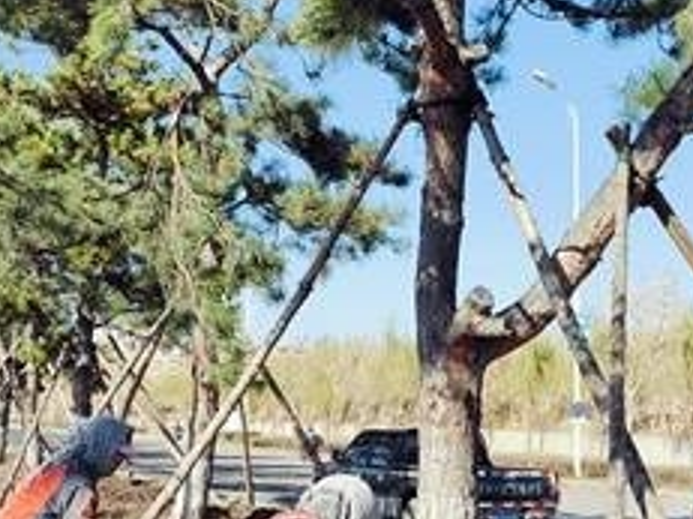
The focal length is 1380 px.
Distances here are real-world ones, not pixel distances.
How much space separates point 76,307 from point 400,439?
4.35 m

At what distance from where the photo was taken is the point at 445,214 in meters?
6.96

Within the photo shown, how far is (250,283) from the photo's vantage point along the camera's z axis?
13.1m

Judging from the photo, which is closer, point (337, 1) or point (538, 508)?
point (337, 1)

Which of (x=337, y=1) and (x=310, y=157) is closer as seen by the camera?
(x=337, y=1)

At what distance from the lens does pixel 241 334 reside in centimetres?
1365

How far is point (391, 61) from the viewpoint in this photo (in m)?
8.57

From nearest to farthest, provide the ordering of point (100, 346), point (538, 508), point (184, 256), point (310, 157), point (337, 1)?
point (337, 1)
point (184, 256)
point (310, 157)
point (538, 508)
point (100, 346)

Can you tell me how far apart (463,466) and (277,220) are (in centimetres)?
694

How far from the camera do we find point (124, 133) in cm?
1446

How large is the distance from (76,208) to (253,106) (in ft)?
7.00

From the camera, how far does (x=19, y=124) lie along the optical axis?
14.5 m

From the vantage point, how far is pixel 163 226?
11.4m

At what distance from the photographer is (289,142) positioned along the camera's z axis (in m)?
12.3

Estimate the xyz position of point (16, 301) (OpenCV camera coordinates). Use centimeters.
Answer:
(-405, 53, 1731)

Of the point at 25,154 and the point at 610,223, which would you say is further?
the point at 25,154

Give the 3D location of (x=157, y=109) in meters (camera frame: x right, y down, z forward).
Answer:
(-1.87, -1.48, 14.02)

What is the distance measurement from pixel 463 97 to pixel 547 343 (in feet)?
118

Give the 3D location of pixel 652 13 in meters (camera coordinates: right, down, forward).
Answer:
(1.74, -1.39, 7.83)

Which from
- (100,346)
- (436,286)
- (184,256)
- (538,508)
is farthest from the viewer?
(100,346)

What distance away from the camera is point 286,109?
1189 centimetres

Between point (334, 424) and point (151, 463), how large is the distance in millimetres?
18953

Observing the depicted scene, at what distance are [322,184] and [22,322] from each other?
887cm
